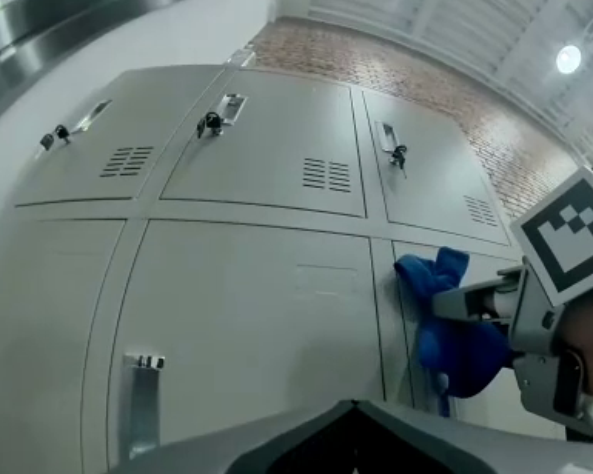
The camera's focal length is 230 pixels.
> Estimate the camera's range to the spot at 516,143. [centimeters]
200.5
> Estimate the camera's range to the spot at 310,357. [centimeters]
19.4
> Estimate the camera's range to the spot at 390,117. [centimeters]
48.2
